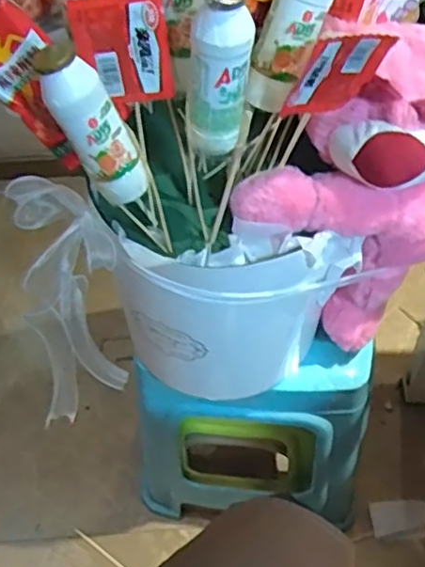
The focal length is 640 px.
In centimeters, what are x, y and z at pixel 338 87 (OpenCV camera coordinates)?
(8.6, -13.3, 43.5)

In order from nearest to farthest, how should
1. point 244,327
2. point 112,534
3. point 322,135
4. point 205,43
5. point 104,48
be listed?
point 205,43 < point 104,48 < point 322,135 < point 244,327 < point 112,534

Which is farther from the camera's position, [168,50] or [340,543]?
[340,543]

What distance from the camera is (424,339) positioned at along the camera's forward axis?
992 mm

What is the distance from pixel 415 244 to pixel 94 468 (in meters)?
0.718

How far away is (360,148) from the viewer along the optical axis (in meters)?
0.464

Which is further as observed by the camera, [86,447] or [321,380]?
[86,447]

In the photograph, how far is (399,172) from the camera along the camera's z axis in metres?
0.463

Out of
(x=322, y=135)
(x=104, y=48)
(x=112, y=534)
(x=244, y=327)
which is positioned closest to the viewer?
(x=104, y=48)

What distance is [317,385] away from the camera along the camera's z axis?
2.320ft

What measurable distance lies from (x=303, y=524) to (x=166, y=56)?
1.199 ft

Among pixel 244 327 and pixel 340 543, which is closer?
pixel 340 543

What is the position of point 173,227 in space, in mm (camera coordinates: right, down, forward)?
(-31, -45, 514)

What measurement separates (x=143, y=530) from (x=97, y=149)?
30.62 inches

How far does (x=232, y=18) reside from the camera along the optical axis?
0.370 metres

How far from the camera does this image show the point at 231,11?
1.205 feet

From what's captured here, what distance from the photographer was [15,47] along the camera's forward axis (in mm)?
404

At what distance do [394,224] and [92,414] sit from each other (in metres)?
0.770

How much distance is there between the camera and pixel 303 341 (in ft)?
2.313

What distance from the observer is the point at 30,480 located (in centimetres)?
106.6

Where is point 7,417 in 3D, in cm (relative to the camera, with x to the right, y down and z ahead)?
(-35.6, 23.4, 112.0)

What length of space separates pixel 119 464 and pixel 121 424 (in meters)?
0.083

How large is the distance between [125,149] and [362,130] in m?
0.171
